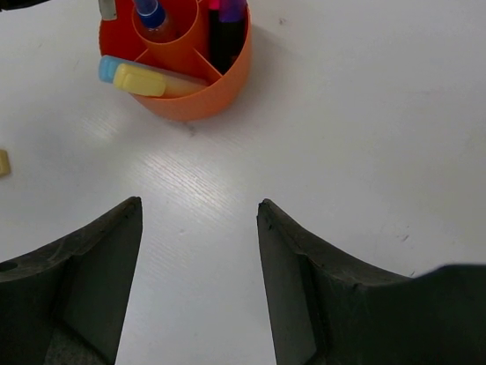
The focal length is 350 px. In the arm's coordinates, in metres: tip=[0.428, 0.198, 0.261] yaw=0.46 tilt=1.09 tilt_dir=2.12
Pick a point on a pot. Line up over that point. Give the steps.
Pot: at (195, 102)
Going straight down, the gripper lands at: (241, 224)
Error right in the picture ≈ -0.035 m
Error up in the picture ≈ 0.111 m
Picture right, in the arm's axes = (cos(yaw), sin(yaw)) = (cos(0.46), sin(0.46)) = (0.896, 0.444)
Picture up, in the arm's axes = (-sin(yaw), cos(yaw)) = (-0.444, 0.896)
Move = error right · picture right + error up · picture up = -0.035 · (0.896, 0.444) + 0.111 · (-0.444, 0.896) = (-0.081, 0.084) m
Goal = tip + move = (0.428, 0.198) + (-0.081, 0.084) = (0.347, 0.282) m
Length of the move = √((-0.081)² + 0.084²) = 0.117 m
Lined up before moving (within 0.02 m)? 0.117 ≥ 0.02, so no
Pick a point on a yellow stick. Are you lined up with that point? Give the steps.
Yellow stick: at (147, 80)
Going straight down, the gripper lands at: (241, 224)
Error right in the picture ≈ -0.072 m
Error up in the picture ≈ 0.120 m
Picture right, in the arm's axes = (cos(yaw), sin(yaw)) = (cos(0.46), sin(0.46)) = (0.896, 0.444)
Picture up, in the arm's axes = (-sin(yaw), cos(yaw)) = (-0.444, 0.896)
Move = error right · picture right + error up · picture up = -0.072 · (0.896, 0.444) + 0.120 · (-0.444, 0.896) = (-0.118, 0.076) m
Goal = tip + move = (0.428, 0.198) + (-0.118, 0.076) = (0.310, 0.274) m
Length of the move = √((-0.118)² + 0.076²) = 0.140 m
Lined up (within 0.02 m)? 0.140 ≥ 0.02, so no
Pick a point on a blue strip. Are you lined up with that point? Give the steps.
Blue strip: at (107, 67)
Going straight down, the gripper lands at: (241, 224)
Error right in the picture ≈ -0.106 m
Error up in the picture ≈ 0.132 m
Picture right, in the arm's axes = (cos(yaw), sin(yaw)) = (cos(0.46), sin(0.46)) = (0.896, 0.444)
Picture up, in the arm's axes = (-sin(yaw), cos(yaw)) = (-0.444, 0.896)
Move = error right · picture right + error up · picture up = -0.106 · (0.896, 0.444) + 0.132 · (-0.444, 0.896) = (-0.154, 0.071) m
Goal = tip + move = (0.428, 0.198) + (-0.154, 0.071) = (0.274, 0.269) m
Length of the move = √((-0.154)² + 0.071²) = 0.170 m
Lined up (within 0.02 m)? 0.170 ≥ 0.02, so no
